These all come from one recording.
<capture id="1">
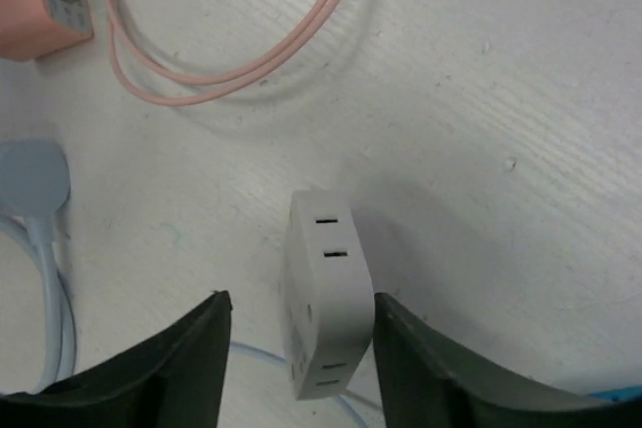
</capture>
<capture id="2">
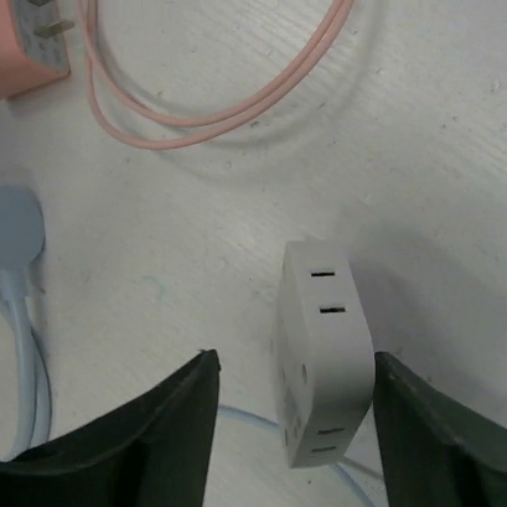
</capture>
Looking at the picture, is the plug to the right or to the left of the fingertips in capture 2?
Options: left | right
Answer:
left
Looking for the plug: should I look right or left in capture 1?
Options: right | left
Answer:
left
